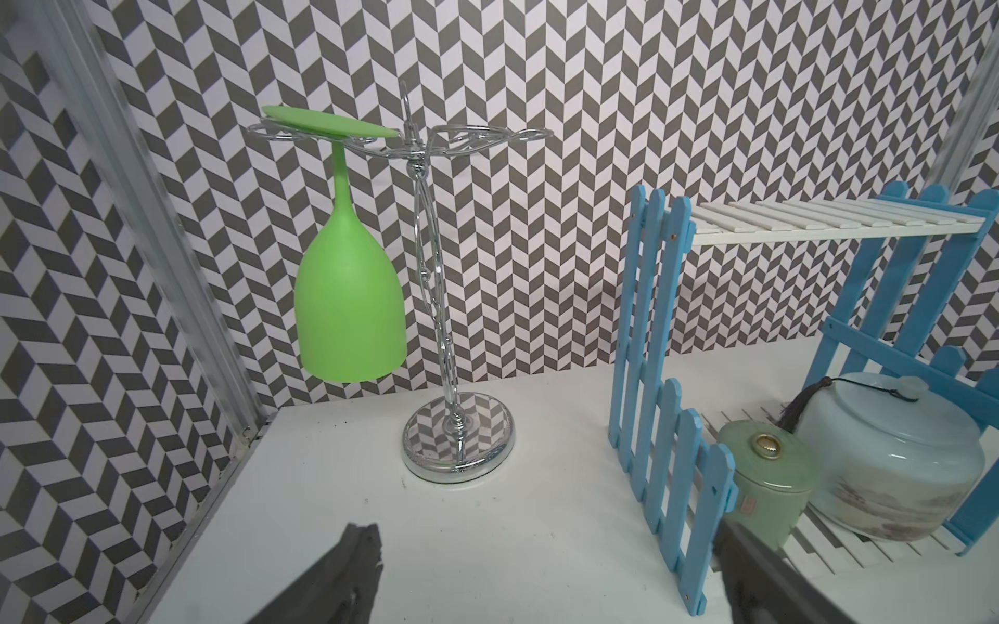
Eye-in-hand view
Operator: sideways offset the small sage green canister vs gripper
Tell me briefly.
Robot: Roughly 8.4 inches right for the small sage green canister.
